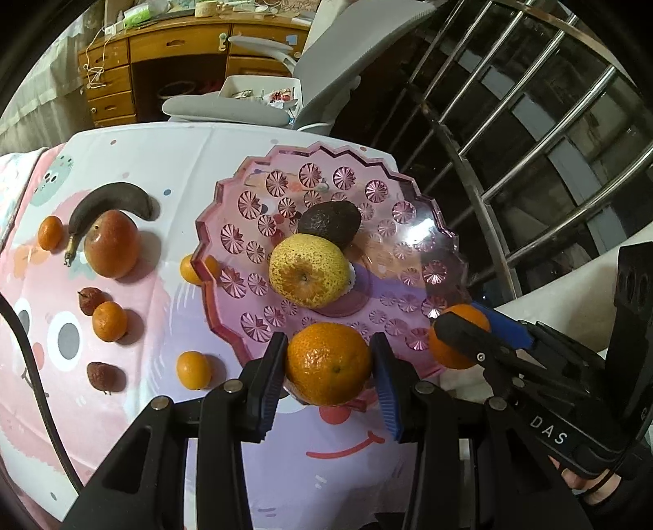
Prompt: Which side of the red apple needs a block so the orange at (329, 363) can't slide sideways into it, left or right, from the camera's view?
Response: right

Prompt: Sorting the orange at (329, 363) and the red apple by pixel row counted from the top, smallest first, which ends up first in the list: the orange at (329, 363) or the red apple?
Response: the red apple

Prompt: A horizontal line sweeps down the photo from the top edge. Which of the orange at (329, 363) or the dark avocado does it touch first?
Response: the dark avocado

Prompt: Is the red apple lost if only the right half of the frame is kept?
Response: yes

Prompt: If an editor dragged the two together until they overlapped, respecting occlusion by depth, which of the yellow pear or the orange at (329, 363) would stay fully visible?
Response: the orange

